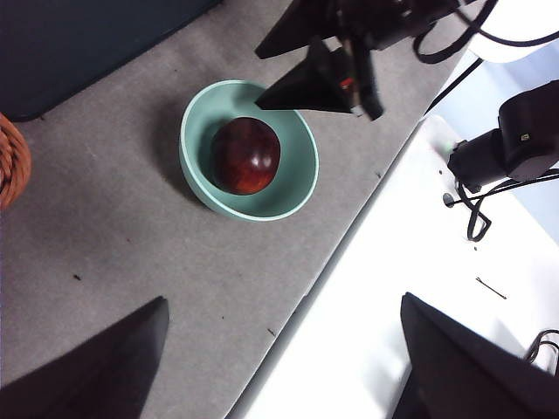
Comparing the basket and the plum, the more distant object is the plum.
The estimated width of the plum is 5.5 centimetres.
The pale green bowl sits 34.0 centimetres from the camera.
